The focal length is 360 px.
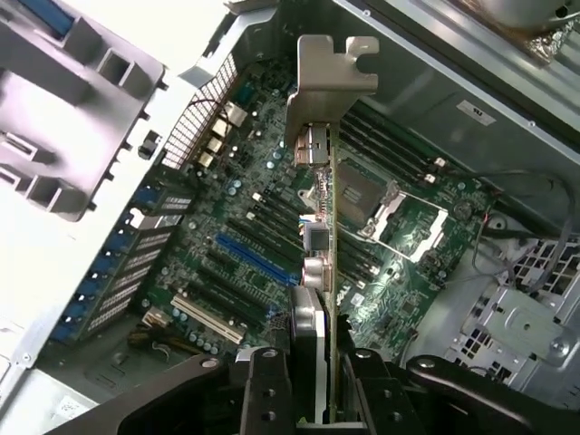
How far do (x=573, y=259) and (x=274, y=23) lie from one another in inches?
13.89

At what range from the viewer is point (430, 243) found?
34.5 centimetres

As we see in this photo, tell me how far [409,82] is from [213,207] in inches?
8.99

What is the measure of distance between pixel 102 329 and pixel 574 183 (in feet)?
1.42

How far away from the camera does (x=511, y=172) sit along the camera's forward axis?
31.5 centimetres

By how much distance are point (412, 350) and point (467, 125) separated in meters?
0.25

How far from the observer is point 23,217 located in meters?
0.41

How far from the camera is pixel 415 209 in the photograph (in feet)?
1.30

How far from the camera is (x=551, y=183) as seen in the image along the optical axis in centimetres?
31.2

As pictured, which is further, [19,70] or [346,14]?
[19,70]

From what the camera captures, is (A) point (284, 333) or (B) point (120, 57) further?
(B) point (120, 57)

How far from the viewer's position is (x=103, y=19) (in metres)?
0.40

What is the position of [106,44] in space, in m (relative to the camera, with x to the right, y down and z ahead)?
(-0.206, -0.200, 0.397)

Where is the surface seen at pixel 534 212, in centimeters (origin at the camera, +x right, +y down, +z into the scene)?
(27.7, -1.1, 39.9)

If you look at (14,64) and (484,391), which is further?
(14,64)

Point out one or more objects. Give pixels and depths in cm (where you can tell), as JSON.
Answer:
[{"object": "bracket", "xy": [328, 72]}, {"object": "CPU socket", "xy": [385, 209], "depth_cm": 38.7}, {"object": "gpu", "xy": [313, 240], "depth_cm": 14.2}, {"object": "board", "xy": [227, 227], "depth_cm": 39.0}]

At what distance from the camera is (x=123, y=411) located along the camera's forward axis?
0.08 meters

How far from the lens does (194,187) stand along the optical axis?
381mm
